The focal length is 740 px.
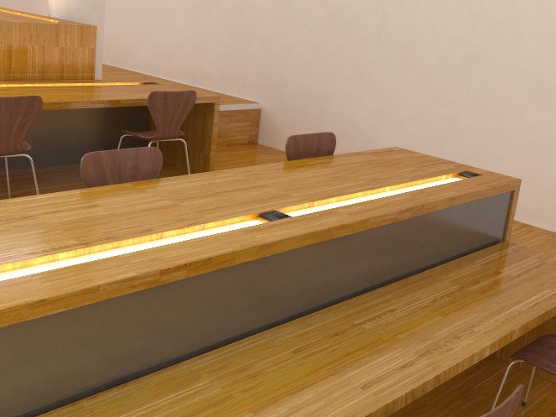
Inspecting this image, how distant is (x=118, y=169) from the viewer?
2968mm

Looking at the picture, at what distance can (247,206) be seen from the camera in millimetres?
2705

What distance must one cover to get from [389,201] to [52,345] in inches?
61.2

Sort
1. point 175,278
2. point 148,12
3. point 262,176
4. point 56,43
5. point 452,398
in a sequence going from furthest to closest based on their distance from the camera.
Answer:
1. point 148,12
2. point 56,43
3. point 452,398
4. point 262,176
5. point 175,278

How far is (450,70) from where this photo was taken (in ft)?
17.8

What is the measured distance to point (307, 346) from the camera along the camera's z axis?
7.80 ft

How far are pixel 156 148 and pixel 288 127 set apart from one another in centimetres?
358

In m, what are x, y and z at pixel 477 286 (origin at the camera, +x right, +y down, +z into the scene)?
(0.82, 0.32, 3.06)

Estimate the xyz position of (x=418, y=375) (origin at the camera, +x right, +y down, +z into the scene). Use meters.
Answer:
(0.43, 0.51, 2.27)

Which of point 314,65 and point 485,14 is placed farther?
point 314,65

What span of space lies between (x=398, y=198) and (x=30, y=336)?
170cm

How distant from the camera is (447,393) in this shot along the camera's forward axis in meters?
3.41

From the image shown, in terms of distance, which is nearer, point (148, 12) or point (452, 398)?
point (452, 398)

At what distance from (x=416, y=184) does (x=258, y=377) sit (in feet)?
5.07

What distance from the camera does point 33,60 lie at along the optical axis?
5.03 m

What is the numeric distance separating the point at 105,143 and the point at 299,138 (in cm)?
235

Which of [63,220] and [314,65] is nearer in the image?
[63,220]

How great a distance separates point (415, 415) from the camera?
10.5 feet

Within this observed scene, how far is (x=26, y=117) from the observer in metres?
3.94

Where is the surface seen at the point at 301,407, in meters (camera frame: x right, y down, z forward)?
(0.06, 0.54, 2.03)

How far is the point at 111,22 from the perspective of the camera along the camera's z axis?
26.6 ft

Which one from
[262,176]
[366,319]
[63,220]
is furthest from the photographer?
[262,176]

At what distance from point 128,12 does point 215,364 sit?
6389mm
